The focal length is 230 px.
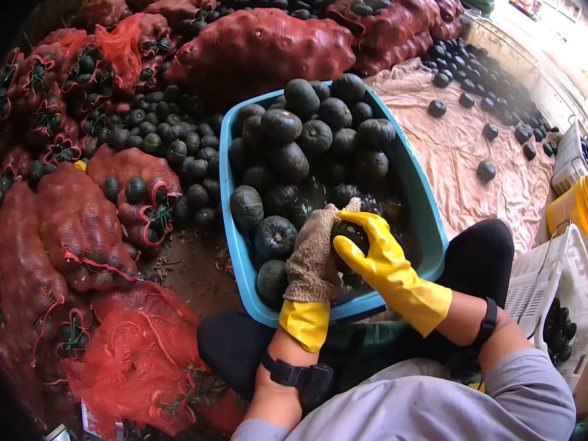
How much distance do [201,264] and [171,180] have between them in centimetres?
33.9

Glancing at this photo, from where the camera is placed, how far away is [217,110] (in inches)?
38.80

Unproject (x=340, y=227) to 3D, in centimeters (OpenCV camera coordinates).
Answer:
(7.4, 1.1, 35.7)

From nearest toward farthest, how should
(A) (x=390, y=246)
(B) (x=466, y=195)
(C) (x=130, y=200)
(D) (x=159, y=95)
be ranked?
(A) (x=390, y=246) → (C) (x=130, y=200) → (B) (x=466, y=195) → (D) (x=159, y=95)

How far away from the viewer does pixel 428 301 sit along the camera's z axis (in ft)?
0.875

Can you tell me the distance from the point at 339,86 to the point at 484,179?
740 millimetres

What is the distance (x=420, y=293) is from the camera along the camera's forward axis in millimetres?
274

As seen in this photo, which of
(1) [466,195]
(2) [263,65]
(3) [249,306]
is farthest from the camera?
(2) [263,65]

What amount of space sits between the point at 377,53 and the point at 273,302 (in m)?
1.187

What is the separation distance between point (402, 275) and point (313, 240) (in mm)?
148

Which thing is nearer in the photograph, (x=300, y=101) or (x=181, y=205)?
(x=300, y=101)

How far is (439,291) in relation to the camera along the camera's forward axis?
0.899ft

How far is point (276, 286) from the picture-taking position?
440 mm

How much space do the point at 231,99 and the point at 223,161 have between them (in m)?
0.621

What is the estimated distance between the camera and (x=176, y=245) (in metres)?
0.817

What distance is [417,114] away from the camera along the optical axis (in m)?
0.854

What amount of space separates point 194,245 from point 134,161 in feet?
1.450

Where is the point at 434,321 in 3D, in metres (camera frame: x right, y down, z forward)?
(0.205, 0.152, 0.262)

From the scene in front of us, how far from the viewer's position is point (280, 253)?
0.484 metres

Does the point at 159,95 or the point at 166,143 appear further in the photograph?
the point at 159,95

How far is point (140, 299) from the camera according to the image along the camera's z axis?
66.7 centimetres

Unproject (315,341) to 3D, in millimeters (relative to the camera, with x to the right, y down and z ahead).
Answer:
(30, 188, 313)

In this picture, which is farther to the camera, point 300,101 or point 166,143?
point 166,143
